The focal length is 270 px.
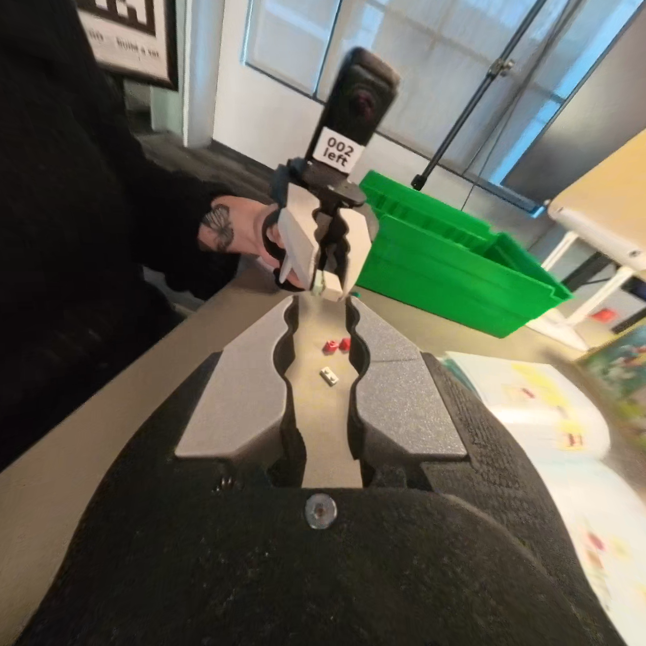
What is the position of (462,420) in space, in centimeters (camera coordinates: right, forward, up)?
(3.7, 7.1, -2.6)

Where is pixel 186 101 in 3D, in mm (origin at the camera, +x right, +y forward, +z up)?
(-1201, 2385, 1953)

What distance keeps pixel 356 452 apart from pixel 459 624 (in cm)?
4.1

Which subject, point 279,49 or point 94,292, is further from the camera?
point 279,49

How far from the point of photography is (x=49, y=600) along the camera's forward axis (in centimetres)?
4.3

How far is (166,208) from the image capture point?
1.027ft

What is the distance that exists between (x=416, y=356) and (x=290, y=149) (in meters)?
3.156

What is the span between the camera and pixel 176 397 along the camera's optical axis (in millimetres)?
78

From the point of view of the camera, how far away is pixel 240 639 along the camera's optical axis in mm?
37

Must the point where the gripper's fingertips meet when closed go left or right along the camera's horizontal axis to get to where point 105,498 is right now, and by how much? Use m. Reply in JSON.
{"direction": "left", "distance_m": 0.044}

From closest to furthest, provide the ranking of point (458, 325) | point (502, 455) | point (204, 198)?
point (502, 455) < point (204, 198) < point (458, 325)

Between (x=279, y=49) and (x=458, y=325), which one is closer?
(x=458, y=325)

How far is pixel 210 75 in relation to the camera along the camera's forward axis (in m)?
2.453

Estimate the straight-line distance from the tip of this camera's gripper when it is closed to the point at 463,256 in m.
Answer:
0.245

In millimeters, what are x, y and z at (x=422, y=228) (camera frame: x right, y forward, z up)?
(184, 501, 174)

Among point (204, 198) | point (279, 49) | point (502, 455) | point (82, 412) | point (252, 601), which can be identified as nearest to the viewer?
point (252, 601)

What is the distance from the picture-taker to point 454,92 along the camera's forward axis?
219.0 cm

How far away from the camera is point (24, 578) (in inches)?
4.35

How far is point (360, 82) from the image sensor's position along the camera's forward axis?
0.192 meters

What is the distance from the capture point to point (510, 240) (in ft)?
1.571

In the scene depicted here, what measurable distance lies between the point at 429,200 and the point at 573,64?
2727 mm

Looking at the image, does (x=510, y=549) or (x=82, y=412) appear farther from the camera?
(x=82, y=412)

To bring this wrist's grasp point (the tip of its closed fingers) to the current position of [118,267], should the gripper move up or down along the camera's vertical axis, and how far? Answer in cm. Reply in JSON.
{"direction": "up", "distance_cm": 3.7}

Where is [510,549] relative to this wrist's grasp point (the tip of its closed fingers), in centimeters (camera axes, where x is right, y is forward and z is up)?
(3.2, -10.8, -5.2)

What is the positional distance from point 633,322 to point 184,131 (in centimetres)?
358.8

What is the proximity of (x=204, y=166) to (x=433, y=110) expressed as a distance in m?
2.038

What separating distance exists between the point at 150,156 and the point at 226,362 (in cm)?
282.1
